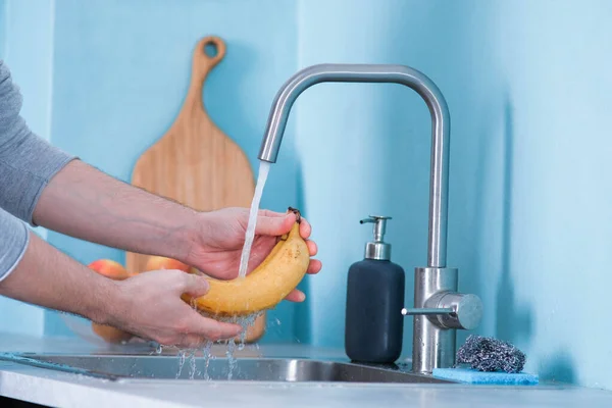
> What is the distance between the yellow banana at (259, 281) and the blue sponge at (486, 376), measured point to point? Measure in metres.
0.27
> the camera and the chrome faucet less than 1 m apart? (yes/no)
No.
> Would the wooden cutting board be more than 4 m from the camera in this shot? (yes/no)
No.
